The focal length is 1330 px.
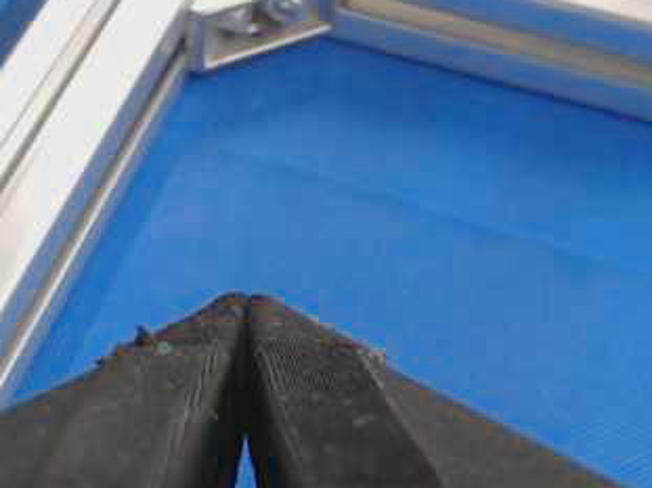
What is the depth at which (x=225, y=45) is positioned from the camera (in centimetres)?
27.6

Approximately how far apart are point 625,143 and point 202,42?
0.089m

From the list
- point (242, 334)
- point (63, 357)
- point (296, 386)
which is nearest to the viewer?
point (296, 386)

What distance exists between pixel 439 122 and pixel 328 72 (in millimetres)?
26

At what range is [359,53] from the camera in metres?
0.288

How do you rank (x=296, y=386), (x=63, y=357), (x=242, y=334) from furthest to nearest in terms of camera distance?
(x=63, y=357) > (x=242, y=334) > (x=296, y=386)

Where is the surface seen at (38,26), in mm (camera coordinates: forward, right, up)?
(258, -56, 42)

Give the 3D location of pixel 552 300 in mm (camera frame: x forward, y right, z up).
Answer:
(247, 41, -10)

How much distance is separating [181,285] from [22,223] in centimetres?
3.2

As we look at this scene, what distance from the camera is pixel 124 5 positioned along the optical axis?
26.3 cm

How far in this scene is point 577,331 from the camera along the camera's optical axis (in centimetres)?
24.3

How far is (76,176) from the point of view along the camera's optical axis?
9.08 inches

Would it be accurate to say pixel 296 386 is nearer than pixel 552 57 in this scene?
Yes

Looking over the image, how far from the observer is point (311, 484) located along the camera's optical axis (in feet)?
0.265

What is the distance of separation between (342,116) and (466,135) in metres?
0.025

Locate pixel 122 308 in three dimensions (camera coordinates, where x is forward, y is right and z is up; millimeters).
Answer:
(235, -36, -12)

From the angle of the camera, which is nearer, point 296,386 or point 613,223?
point 296,386

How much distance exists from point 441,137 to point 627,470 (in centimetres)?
8.2

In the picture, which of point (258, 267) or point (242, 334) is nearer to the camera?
point (242, 334)

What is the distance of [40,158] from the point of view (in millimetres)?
235

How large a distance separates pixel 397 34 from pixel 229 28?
0.118 ft

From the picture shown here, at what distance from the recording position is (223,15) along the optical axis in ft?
0.882

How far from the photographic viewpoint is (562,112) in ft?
0.925
